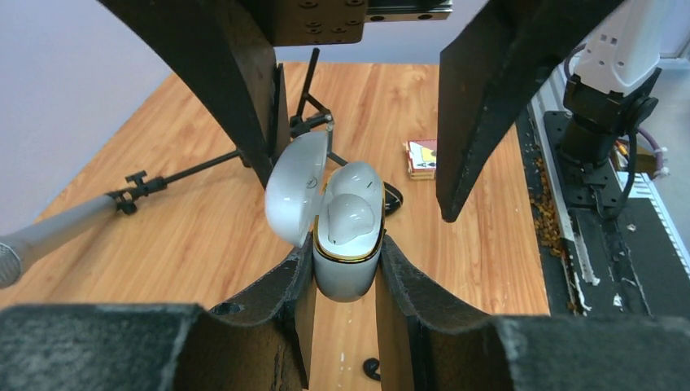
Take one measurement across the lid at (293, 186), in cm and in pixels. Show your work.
Physical size: about 1.8 cm
Opposite edges: (267, 183), (319, 190)
Size in the image = sqrt((319 - 267)^2 + (190 - 183)^2) = 52 px
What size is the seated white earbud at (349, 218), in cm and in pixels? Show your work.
Physical size: about 1.5 cm
Opposite edges: (328, 219), (374, 218)
Size in the image = sqrt((374 - 328)^2 + (219 - 218)^2) = 46 px
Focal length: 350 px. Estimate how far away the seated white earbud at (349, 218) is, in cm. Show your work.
Depth = focal length * physical size / size in the image = 350 * 1.5 / 46 = 11.4 cm
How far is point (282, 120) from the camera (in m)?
0.14
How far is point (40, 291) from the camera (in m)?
0.44
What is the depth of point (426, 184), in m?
0.51
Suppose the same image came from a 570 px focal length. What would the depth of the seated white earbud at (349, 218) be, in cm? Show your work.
Depth = focal length * physical size / size in the image = 570 * 1.5 / 46 = 18.6 cm
